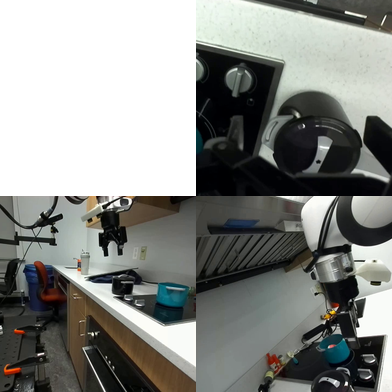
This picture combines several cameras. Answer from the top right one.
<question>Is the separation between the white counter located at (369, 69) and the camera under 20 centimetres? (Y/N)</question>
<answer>N.</answer>
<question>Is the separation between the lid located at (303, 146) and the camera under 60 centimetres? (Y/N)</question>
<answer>Y.</answer>
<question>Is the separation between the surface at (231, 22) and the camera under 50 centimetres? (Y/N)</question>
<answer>Y.</answer>
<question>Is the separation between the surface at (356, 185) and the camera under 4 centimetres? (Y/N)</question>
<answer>N.</answer>
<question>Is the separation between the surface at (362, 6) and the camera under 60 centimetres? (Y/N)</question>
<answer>N.</answer>
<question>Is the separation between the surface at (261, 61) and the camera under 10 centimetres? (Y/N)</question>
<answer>N.</answer>
